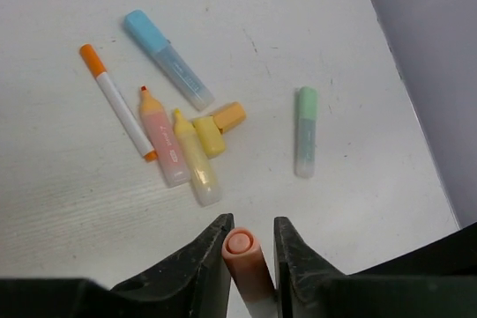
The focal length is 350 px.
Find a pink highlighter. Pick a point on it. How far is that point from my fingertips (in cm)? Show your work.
Where the fingertips would meet: at (253, 223), depth ≈ 14.9 cm
Pink highlighter: at (158, 126), depth ≈ 33.7 cm
Forward = object depth - fingertip depth = 33.7 - 14.9 = 18.8 cm
Right of the fingertips ≈ -9.9 cm
Down from the fingertips ≈ -7.4 cm
Straight-line distance = √(forward² + right² + down²) = √(18.8² + (-9.9)² + (-7.4)²) = 22.5 cm
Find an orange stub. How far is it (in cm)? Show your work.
Location: (89, 55)
Edges: (83, 46), (100, 73)
Size in pixels = √((100 - 83)² + (73 - 46)²) = 32 px
Real size ≈ 2.8 cm
Distance = focal length × real size / size in pixels = 350 × 2.8 / 32 = 30.6 cm
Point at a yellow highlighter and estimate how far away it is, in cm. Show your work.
Location: (204, 181)
Edges: (179, 110), (212, 203)
Size in pixels = √((212 - 179)² + (203 - 110)²) = 99 px
Real size ≈ 10.2 cm
Distance = focal length × real size / size in pixels = 350 × 10.2 / 99 = 36.1 cm
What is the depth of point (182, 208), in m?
0.346
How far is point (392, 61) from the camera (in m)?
0.583
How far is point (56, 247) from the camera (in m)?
0.285
